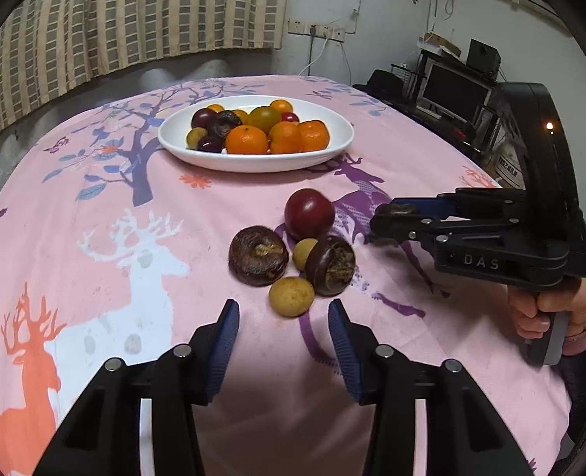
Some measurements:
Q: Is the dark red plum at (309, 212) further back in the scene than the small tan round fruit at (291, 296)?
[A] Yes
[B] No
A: [A] Yes
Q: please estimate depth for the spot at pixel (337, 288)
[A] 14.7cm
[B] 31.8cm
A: [A] 14.7cm
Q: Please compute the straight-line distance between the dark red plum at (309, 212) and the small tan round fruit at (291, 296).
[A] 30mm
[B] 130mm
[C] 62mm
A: [C] 62mm
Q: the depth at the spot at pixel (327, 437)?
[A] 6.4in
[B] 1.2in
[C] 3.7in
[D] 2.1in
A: [C] 3.7in
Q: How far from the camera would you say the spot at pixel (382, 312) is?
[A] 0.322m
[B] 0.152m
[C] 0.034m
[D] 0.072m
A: [B] 0.152m
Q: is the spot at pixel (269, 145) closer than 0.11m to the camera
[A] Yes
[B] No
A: [B] No
